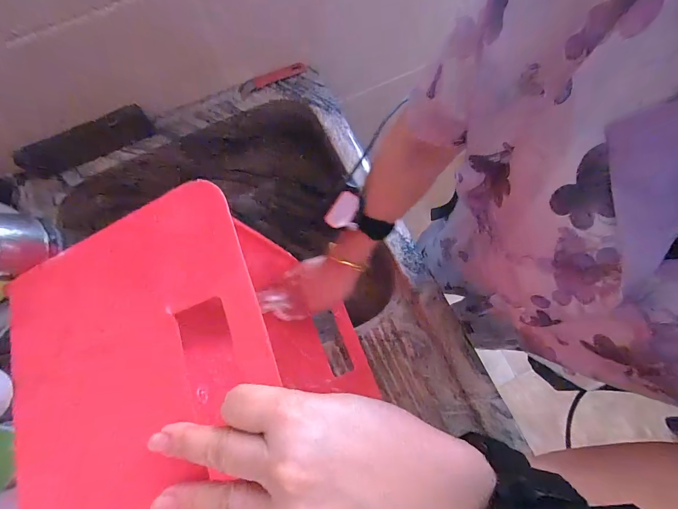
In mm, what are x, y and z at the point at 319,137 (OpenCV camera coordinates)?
(-40, -241, 667)

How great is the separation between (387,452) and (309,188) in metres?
0.66

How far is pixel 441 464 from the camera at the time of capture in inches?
6.00

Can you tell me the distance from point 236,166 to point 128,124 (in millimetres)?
195

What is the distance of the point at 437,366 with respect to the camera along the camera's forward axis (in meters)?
0.49

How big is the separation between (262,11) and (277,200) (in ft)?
1.17

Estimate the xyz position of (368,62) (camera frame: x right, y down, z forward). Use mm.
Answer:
(64, -412, 696)

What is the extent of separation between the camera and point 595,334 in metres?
0.23

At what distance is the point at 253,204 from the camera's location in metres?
0.76

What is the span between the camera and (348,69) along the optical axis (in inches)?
27.75

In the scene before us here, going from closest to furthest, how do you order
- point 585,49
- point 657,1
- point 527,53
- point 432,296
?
point 657,1, point 585,49, point 527,53, point 432,296

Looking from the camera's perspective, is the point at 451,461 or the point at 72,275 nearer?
the point at 451,461

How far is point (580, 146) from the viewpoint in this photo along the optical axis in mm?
184

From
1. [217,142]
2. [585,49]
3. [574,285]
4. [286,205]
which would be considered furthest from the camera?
[286,205]

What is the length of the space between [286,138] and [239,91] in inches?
4.60

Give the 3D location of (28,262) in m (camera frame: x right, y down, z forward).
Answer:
(-0.230, 0.006, 0.241)

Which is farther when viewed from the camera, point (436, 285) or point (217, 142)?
point (217, 142)

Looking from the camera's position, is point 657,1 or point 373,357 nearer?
point 657,1

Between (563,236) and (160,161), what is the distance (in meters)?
0.64

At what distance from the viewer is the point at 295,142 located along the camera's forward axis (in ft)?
2.19

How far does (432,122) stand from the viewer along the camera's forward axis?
30.4 centimetres

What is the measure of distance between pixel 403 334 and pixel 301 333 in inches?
6.34

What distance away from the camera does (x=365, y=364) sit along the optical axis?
0.51m
